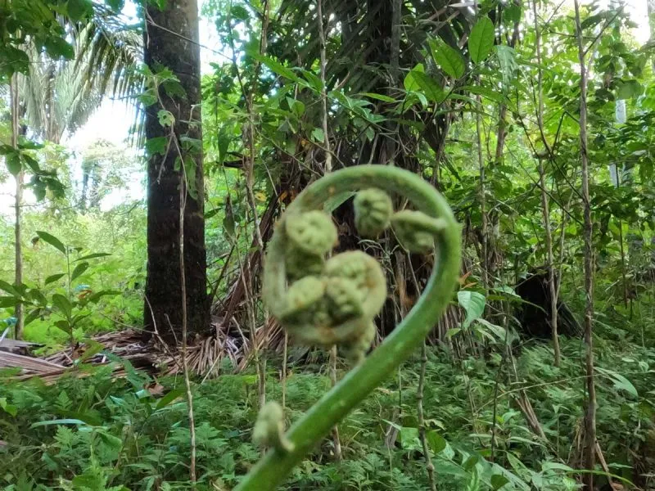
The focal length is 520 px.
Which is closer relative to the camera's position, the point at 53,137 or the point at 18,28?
the point at 18,28

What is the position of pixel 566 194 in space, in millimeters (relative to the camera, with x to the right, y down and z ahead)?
(1403, -301, 3068)

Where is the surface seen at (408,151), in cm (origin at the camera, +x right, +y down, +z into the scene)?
(40, -46, 255)

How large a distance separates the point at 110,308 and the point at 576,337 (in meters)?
4.21

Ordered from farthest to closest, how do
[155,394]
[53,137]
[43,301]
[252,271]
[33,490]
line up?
[53,137] → [252,271] → [155,394] → [43,301] → [33,490]

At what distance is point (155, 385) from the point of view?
3027 millimetres

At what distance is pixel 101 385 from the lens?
263 centimetres

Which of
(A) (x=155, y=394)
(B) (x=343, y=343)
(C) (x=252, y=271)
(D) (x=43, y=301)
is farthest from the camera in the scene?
(C) (x=252, y=271)

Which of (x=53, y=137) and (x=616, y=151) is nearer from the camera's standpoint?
(x=616, y=151)

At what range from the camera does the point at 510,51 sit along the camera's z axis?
1.65m

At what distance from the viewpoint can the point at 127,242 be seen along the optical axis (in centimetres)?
848

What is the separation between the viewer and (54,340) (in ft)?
14.2

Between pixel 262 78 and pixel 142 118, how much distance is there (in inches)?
73.0

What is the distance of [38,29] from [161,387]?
73.4 inches

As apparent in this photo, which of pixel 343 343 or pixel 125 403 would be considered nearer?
pixel 343 343

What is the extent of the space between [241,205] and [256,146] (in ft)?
1.29

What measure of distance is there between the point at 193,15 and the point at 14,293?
2.47m

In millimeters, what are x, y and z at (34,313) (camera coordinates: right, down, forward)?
(-1296, 303, 2312)

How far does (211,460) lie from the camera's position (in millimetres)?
1909

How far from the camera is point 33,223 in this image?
39.1ft

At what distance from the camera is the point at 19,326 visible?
4605 millimetres

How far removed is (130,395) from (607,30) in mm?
3925

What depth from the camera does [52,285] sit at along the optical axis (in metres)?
5.72
